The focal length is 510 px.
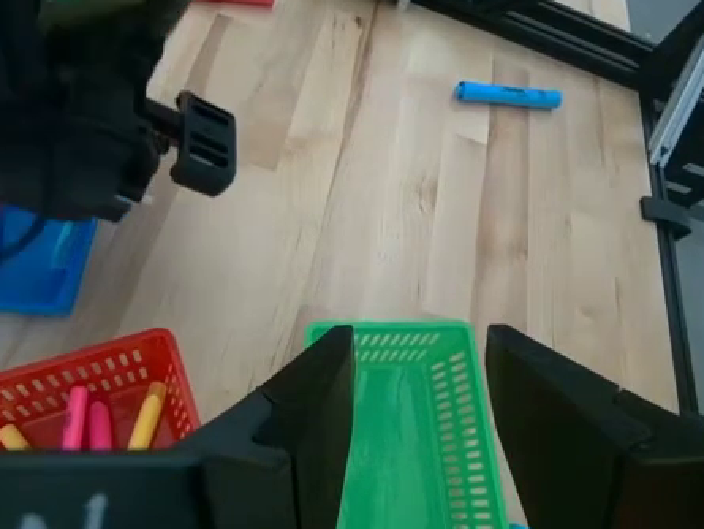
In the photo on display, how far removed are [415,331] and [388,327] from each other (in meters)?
0.02

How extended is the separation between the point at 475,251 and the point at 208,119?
0.25 metres

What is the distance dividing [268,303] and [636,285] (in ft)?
1.14

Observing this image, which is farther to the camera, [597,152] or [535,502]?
[597,152]

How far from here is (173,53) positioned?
442 mm

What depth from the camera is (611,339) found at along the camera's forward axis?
0.44 metres

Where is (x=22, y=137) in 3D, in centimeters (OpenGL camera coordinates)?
(-11.8, 4.6, -18.8)

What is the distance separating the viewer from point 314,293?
15.13 inches

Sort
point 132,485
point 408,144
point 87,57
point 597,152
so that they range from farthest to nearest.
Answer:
point 597,152, point 408,144, point 87,57, point 132,485

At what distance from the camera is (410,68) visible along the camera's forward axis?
0.51 metres

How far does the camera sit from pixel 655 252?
0.50 m

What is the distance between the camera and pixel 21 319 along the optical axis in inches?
12.86

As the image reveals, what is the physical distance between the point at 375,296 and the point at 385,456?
0.12m

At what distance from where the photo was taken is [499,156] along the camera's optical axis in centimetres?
49.5

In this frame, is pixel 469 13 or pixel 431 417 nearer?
pixel 431 417

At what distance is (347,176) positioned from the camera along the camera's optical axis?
0.44 m

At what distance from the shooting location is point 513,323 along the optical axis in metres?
0.42

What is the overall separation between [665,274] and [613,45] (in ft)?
0.98

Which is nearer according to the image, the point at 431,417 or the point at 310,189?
the point at 431,417

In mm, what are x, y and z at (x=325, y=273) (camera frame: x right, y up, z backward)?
(-20, -7, -394)

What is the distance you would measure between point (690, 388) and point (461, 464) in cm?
25.2

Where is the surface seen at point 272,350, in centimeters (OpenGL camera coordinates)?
(-5.4, -6.0, -35.8)

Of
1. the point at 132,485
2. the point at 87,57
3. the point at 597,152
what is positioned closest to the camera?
the point at 132,485
